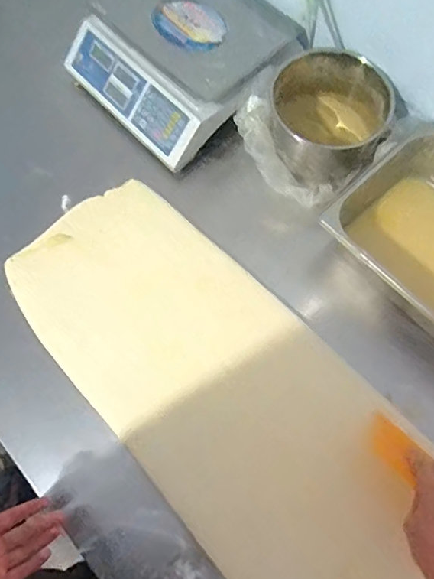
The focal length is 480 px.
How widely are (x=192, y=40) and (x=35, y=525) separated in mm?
794

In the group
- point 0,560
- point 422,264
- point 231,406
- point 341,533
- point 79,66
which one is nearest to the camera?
point 0,560

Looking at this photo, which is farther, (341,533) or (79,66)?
(79,66)

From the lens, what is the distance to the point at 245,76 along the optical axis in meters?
0.82

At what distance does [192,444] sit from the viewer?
736mm

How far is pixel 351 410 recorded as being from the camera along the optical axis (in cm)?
71.4

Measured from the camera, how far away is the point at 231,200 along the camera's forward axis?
91.1 centimetres

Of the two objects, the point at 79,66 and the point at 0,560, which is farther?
the point at 79,66

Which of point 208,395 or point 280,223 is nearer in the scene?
point 208,395

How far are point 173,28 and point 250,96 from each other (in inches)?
7.95

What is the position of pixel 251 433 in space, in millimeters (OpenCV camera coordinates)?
(52, 219, 737)

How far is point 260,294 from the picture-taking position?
0.78 meters

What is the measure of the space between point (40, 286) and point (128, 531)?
1.339 ft

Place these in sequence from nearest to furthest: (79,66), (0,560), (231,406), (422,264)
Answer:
(0,560) → (231,406) → (422,264) → (79,66)

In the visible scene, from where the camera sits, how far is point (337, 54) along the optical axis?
2.574 ft

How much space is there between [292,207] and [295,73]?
0.737ft

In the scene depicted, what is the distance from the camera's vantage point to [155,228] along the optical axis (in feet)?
2.75

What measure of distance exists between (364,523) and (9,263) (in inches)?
26.86

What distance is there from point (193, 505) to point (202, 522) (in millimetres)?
25

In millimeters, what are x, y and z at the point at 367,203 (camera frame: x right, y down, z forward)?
(263, -151, 842)

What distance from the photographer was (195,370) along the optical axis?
0.77 meters

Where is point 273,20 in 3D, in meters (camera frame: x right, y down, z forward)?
(0.098, -0.469, 0.837)

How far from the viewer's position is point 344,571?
2.077 feet
